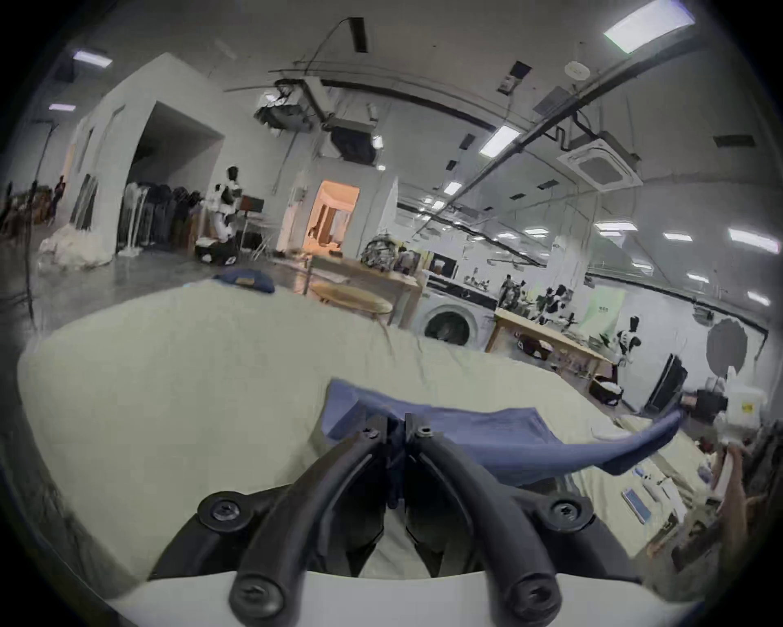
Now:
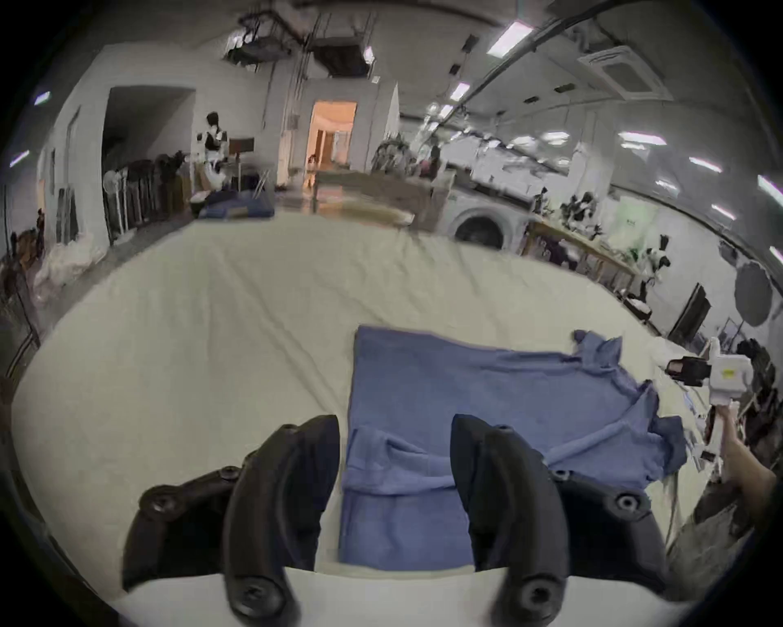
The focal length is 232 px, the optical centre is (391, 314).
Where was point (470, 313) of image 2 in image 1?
[411, 395]
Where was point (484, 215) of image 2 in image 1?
[454, 311]
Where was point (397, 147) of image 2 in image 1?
[385, 244]
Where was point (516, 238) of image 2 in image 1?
[481, 334]
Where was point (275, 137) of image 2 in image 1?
[282, 205]
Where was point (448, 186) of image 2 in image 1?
[423, 286]
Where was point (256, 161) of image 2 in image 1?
[262, 222]
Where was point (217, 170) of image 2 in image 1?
[226, 223]
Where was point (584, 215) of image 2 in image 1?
[557, 306]
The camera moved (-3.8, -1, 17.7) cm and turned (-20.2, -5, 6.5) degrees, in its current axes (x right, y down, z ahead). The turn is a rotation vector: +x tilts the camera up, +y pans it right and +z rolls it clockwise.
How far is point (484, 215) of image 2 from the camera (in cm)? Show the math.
Same point in image 1: (454, 311)
Lens distortion: too large to triangulate
Depth by eye ≈ 131.8 cm
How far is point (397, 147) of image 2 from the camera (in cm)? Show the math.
Same point in image 1: (385, 244)
Lens distortion: too large to triangulate
Depth by eye ≈ 130.2 cm
